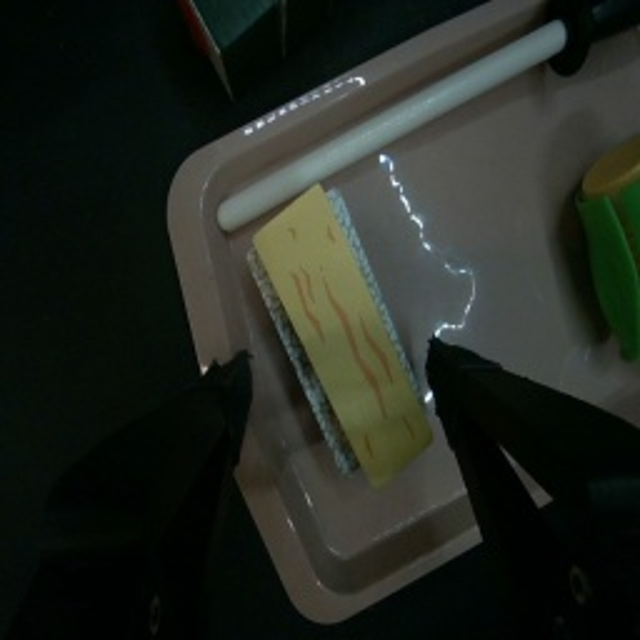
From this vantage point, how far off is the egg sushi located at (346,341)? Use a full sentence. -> As far as I can tell, the egg sushi located at (346,341) is 12.4cm from the camera.
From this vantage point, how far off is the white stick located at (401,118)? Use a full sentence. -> As far as I can tell, the white stick located at (401,118) is 14.2cm from the camera.
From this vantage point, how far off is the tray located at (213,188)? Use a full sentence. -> As far as I can tell, the tray located at (213,188) is 14.0cm from the camera.
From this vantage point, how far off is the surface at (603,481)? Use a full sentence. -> As far as I can tell, the surface at (603,481) is 7.2cm from the camera.
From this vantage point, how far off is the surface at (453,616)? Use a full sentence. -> As far as I can tell, the surface at (453,616) is 16.6cm from the camera.
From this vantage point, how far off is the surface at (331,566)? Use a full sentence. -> As far as I can tell, the surface at (331,566) is 15.7cm from the camera.
